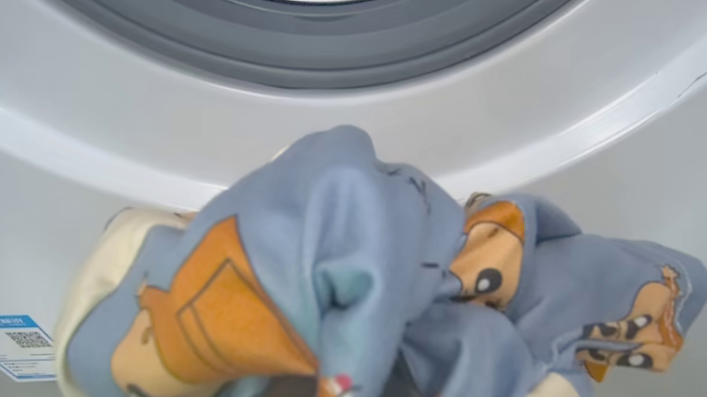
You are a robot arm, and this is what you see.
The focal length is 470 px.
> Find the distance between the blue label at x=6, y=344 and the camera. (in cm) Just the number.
33.7
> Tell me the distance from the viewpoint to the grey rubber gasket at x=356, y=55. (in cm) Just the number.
22.0
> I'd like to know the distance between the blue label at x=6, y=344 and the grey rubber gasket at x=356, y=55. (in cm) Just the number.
33.4
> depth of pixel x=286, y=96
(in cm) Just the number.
23.4
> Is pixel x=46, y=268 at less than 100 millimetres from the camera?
No.
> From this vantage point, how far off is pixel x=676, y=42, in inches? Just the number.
8.8
